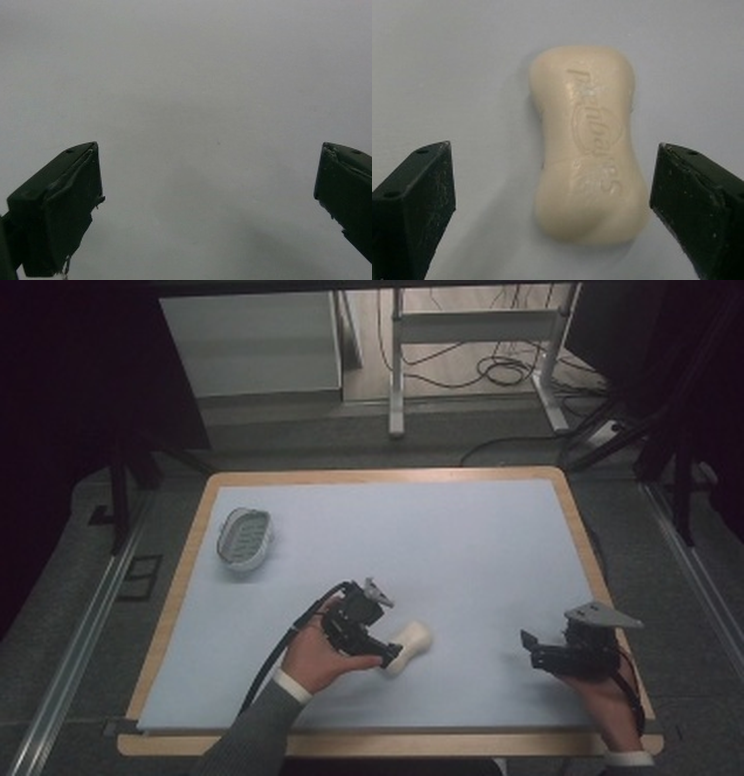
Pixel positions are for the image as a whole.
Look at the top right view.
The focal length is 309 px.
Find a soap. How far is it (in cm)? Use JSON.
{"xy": [591, 147], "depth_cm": 13.3}
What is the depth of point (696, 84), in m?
0.175
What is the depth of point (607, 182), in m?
0.129
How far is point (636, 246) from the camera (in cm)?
15.3
